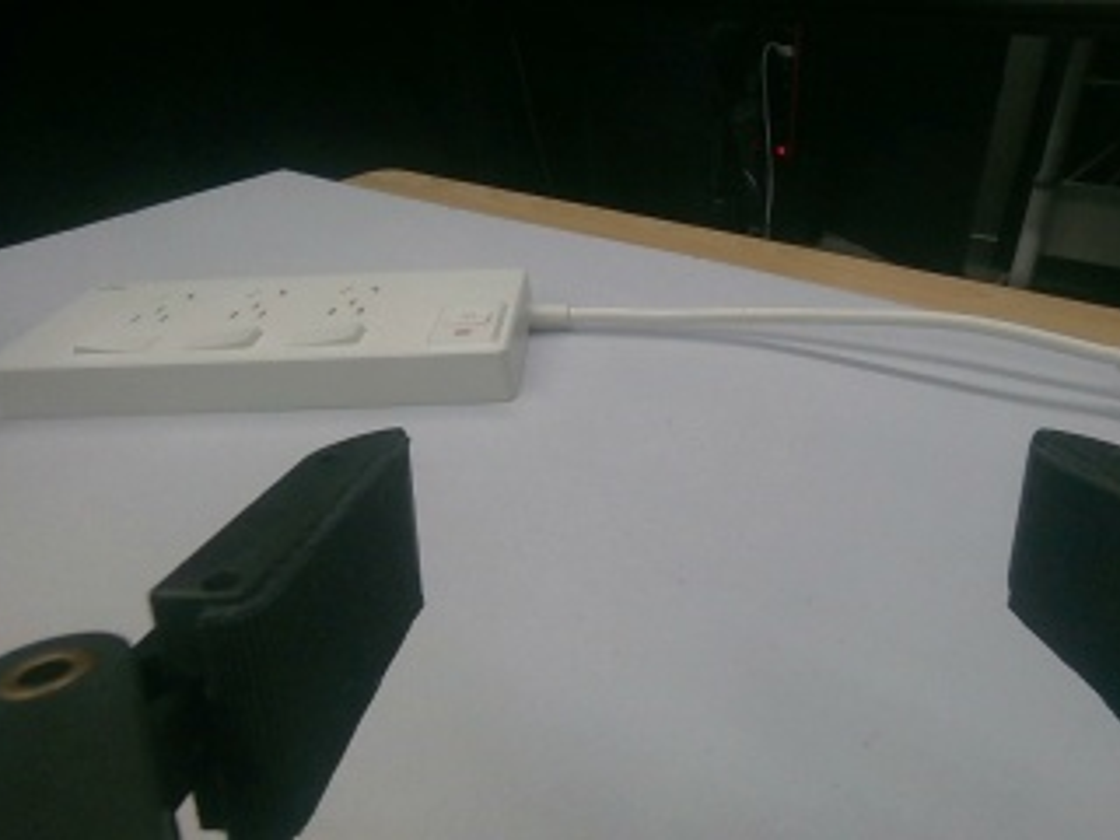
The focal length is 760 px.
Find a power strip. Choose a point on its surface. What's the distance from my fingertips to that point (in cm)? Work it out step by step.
Where the fingertips would meet: pixel (689, 464), depth ≈ 11.2 cm
Power strip: pixel (337, 341), depth ≈ 31.5 cm
Ahead = object depth - fingertip depth = 31.5 - 11.2 = 20.3 cm
Right of the fingertips ≈ -12.9 cm
Down from the fingertips ≈ -3.9 cm
Total distance = √(ahead² + right² + down²) = √(20.3² + (-12.9)² + (-3.9)²) = 24.4 cm
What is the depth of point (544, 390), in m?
0.326
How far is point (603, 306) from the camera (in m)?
0.400
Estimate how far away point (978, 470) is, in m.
0.273
